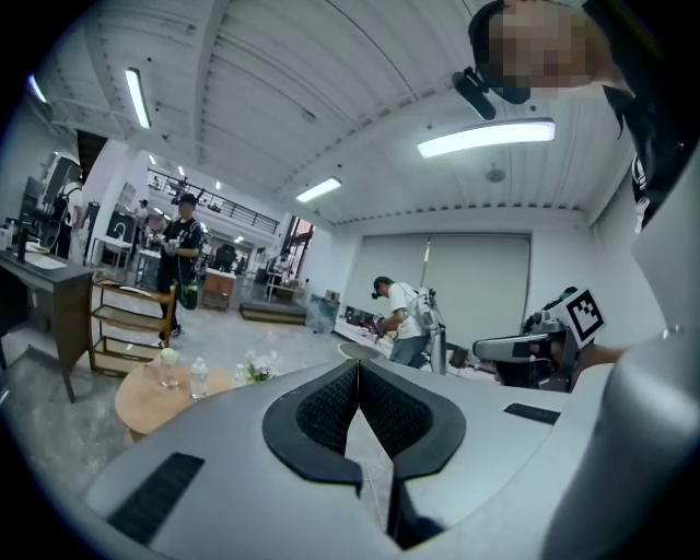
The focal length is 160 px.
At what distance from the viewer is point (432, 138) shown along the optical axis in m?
1.12

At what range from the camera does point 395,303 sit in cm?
145.5

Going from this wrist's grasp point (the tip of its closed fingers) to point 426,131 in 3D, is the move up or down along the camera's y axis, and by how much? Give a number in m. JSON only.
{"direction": "up", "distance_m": 1.605}

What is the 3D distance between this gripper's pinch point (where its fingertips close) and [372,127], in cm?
210.8

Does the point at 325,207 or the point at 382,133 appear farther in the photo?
the point at 325,207

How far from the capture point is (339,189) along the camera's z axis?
2880 millimetres

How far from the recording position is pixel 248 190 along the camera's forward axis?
309.7 centimetres

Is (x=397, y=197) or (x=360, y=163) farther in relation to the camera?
(x=397, y=197)

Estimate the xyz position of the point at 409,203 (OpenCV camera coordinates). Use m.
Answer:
(1.002, -1.358, 2.789)

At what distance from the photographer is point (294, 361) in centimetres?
200.9

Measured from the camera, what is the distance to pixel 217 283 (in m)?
2.68

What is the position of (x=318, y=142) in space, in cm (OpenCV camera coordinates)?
(-47.9, -182.1, 182.8)

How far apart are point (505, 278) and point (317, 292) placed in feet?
13.81

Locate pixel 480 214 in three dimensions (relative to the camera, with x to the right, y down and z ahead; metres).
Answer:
(2.029, -1.023, 2.193)

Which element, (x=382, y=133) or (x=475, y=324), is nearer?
(x=382, y=133)

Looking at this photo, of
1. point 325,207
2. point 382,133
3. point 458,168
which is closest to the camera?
point 382,133

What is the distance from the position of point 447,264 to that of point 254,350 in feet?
10.88

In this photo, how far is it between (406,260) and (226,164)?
13.583 feet

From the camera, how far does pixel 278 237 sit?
18.233 ft

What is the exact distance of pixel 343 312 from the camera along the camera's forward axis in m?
3.92

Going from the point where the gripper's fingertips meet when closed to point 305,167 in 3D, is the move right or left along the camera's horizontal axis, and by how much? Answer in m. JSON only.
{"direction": "left", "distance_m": 0.809}

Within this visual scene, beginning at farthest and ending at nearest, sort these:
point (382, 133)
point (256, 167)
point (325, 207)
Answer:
1. point (325, 207)
2. point (256, 167)
3. point (382, 133)

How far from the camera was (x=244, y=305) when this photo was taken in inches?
124.33

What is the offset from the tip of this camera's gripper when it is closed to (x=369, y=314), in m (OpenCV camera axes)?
(0.307, 0.729, 3.405)

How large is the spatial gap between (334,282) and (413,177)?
2975 millimetres

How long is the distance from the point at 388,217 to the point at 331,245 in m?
1.85

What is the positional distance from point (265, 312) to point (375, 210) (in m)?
3.27
